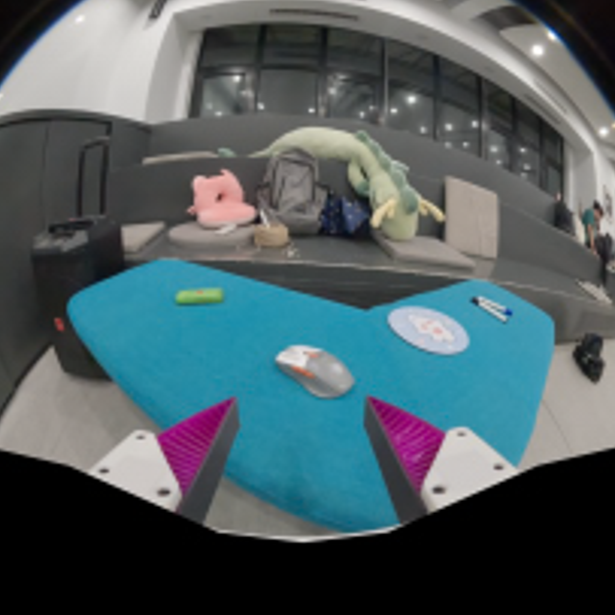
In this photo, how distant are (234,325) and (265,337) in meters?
0.074

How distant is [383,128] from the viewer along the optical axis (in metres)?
1.624

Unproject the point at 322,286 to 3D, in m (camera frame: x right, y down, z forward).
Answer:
(0.054, -0.076, 0.949)

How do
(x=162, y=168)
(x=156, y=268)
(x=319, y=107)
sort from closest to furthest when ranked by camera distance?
(x=156, y=268) → (x=162, y=168) → (x=319, y=107)

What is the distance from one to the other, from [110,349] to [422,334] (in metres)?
0.628

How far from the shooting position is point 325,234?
1351 millimetres

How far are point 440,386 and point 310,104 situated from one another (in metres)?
2.928

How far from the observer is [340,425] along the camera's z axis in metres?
0.322

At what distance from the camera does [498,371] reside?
42.3 cm

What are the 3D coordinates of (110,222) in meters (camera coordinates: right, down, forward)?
(-0.691, -0.294, 0.701)

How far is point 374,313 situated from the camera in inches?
24.22

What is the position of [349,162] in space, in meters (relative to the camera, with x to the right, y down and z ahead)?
(0.228, -0.770, 1.247)

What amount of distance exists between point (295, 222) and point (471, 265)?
0.855 m

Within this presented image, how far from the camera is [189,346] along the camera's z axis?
1.434 feet

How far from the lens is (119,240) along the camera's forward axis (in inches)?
29.92

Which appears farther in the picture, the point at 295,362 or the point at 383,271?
the point at 383,271

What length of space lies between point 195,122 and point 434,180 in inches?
67.88

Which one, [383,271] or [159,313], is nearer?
[159,313]

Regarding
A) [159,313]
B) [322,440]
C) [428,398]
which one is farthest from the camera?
[159,313]

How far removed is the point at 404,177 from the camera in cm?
107.1

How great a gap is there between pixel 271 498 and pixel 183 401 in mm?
179

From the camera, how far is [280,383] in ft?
1.263

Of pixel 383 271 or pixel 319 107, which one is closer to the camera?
pixel 383 271
